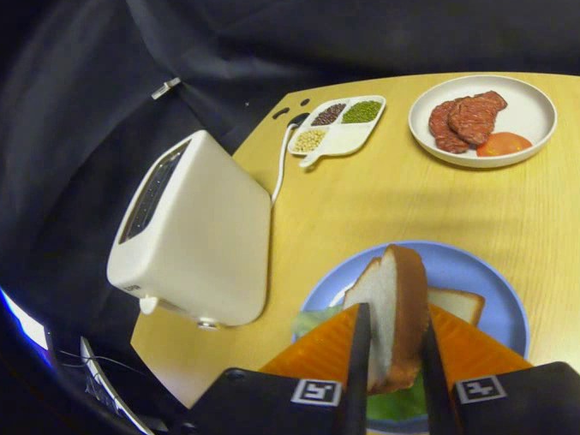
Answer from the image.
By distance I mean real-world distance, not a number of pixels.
As the crow flies, the point at [481, 34] to the point at [313, 304] is fifty-seven centimetres.
From the lens, the point at [188, 266] is about twenty-five centimetres away.
The depth at the point at [399, 98] is forty-three centimetres.
The distance separating the point at [443, 24] and the point at [399, 98] is roughly twenty centimetres.
In this image, the depth of the point at [313, 304] is roughly twenty-five centimetres.
The point at [481, 34] sits thirty-two centimetres from the camera.
